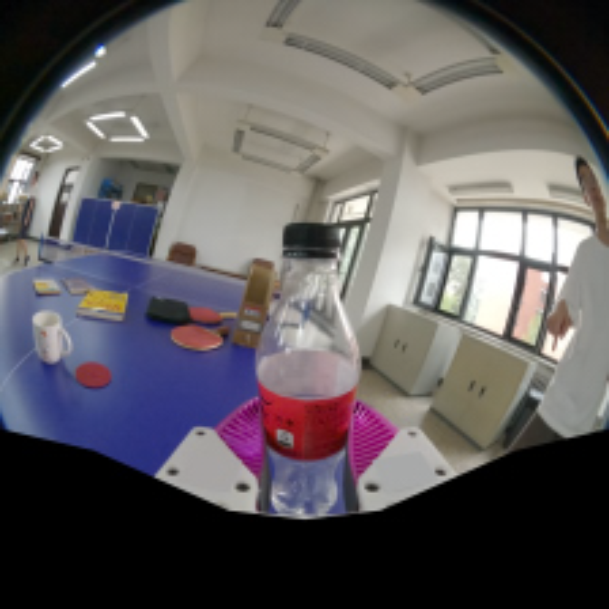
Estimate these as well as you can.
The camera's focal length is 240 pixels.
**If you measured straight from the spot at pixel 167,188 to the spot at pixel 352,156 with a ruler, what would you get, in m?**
Roughly 6.612 metres.

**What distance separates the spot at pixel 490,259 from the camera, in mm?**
Around 2719 millimetres.

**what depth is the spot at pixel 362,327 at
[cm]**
About 310.0 centimetres.

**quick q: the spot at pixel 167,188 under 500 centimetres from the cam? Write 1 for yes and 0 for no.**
0

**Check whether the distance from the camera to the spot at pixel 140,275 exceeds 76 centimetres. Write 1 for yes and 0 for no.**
1

